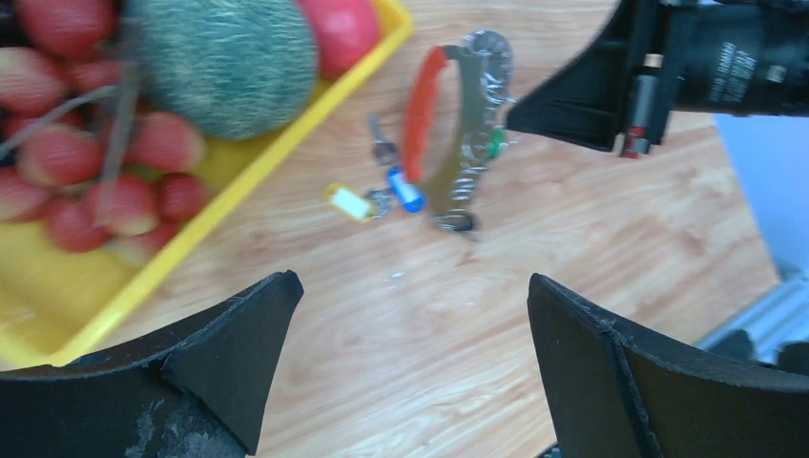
Suppose a toy car drives from the yellow tray near (72, 295) straight to the photo's right side. Does it have to cross the middle of the photo?
A. no B. yes
Answer:
B.
In standard image coordinates, is the x value of the melon near (226, 50) less than half the image width?
A. yes B. no
Answer:
A.
Cutting the print down the middle and keeping only the left piece, would you still have most of the melon near (226, 50)?
A. no B. yes
Answer:
B.
